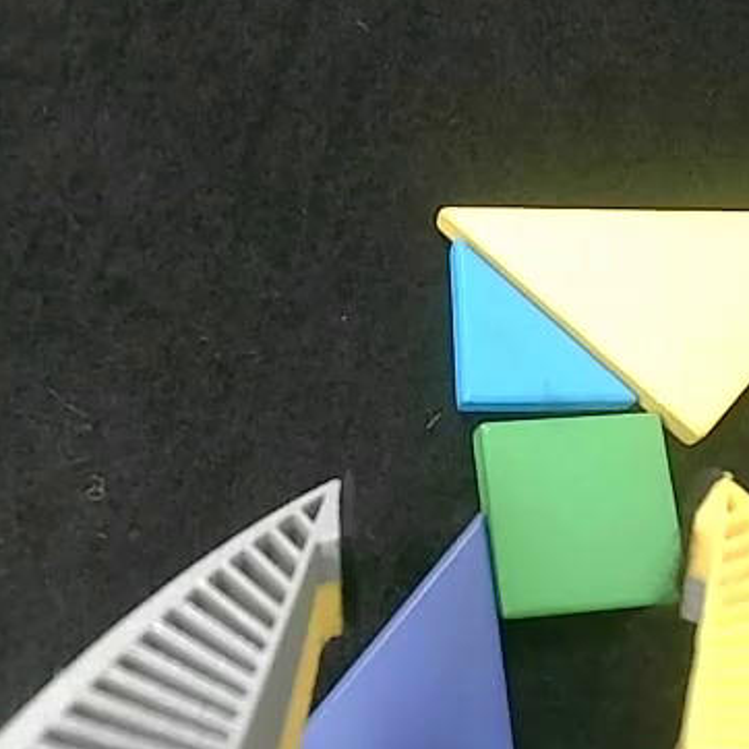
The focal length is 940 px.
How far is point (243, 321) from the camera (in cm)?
18.7
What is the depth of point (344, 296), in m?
0.191
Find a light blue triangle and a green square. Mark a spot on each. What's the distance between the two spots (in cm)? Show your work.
Light blue triangle: at (518, 346), depth ~ 18.3 cm
Green square: at (574, 514), depth ~ 17.2 cm
Difference in the image plane ~ 3.2 cm
Depth difference = 18.3 - 17.2 = 1.1 cm
Straight-line distance = sqrt(difference in the image plane**2 + depth difference**2) = sqrt(3.2**2 + 1.1**2) = 3.4 cm
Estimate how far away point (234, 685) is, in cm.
9.2
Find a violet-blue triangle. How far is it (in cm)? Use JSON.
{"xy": [408, 708], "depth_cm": 15.7}
